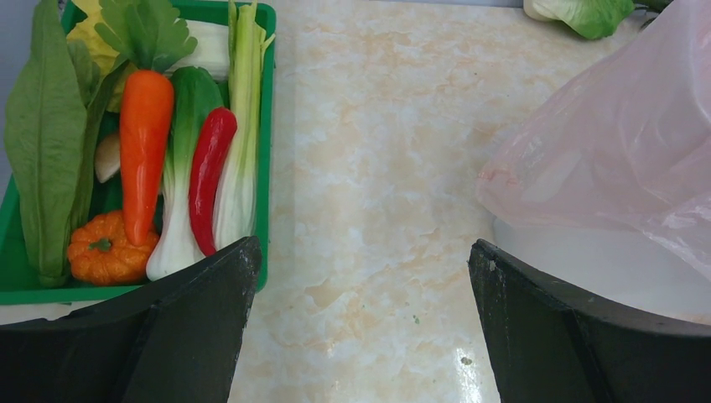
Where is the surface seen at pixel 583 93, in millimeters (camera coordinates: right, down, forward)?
(184, -89, 296)

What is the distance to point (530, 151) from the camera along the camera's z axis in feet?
1.06

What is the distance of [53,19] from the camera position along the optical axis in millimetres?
320

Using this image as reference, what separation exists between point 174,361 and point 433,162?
0.43 meters

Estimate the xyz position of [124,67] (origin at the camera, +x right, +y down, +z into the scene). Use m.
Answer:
(-0.251, -0.142, 0.379)

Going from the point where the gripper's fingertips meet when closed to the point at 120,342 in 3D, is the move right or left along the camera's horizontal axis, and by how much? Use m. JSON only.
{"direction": "left", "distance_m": 0.044}

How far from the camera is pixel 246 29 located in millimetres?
413

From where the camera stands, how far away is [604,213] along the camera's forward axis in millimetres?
212

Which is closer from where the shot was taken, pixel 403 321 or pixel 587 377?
pixel 587 377

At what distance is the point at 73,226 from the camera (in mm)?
351

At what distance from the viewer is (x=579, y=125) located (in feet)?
0.91

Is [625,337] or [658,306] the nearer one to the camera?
[625,337]

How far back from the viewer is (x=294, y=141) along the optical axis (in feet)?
1.53

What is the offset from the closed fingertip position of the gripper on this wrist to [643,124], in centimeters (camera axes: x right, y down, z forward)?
(16.4, -6.4, 5.9)

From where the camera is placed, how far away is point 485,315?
0.13m

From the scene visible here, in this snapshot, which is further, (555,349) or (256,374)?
(256,374)

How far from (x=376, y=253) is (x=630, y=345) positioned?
369 mm

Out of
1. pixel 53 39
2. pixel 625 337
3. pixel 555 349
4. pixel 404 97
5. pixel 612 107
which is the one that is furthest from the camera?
pixel 404 97

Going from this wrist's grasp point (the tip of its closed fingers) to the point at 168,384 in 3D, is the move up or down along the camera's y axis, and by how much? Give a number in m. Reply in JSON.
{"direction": "down", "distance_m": 0.022}

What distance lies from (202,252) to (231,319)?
9.81 inches

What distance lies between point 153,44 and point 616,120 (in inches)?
16.58

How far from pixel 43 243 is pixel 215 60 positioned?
0.25m

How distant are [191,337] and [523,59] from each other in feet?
2.04

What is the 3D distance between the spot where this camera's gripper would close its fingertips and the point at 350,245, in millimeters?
278

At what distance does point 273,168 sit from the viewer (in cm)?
45.0

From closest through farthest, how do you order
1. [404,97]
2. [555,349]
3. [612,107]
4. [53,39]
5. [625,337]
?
[625,337] < [555,349] < [612,107] < [53,39] < [404,97]

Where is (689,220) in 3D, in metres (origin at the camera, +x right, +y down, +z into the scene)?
(0.162, 0.009, 0.177)
